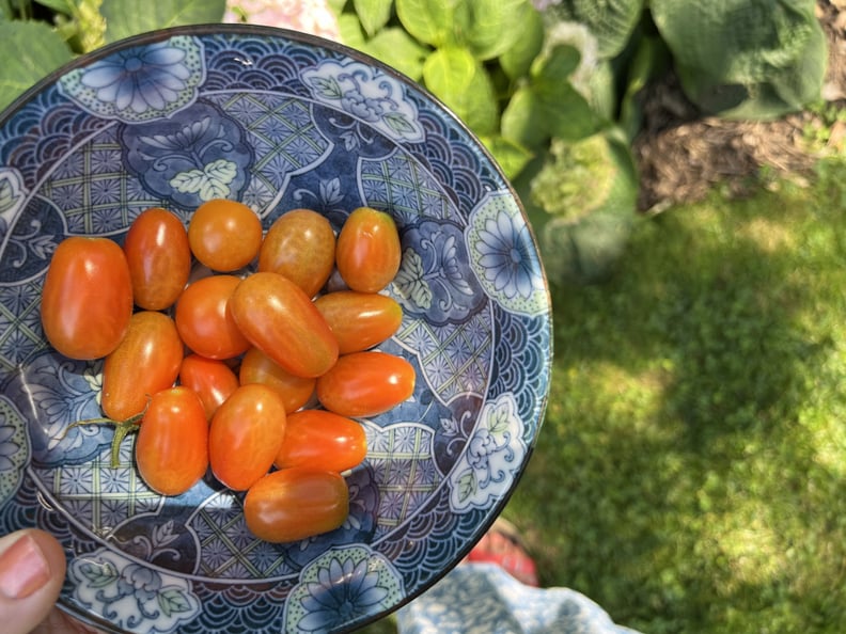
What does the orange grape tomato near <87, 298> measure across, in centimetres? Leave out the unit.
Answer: 2.4
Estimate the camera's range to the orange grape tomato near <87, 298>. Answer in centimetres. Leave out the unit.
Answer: 31.3
